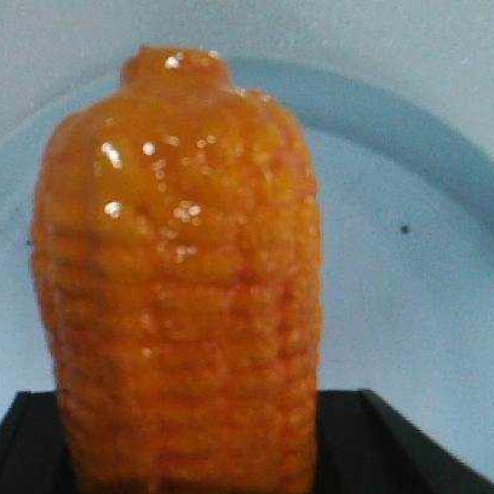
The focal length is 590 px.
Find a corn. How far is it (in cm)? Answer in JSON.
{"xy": [177, 235], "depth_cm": 7.9}
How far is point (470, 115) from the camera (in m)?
0.161
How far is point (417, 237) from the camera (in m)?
0.164
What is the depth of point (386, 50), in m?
0.162
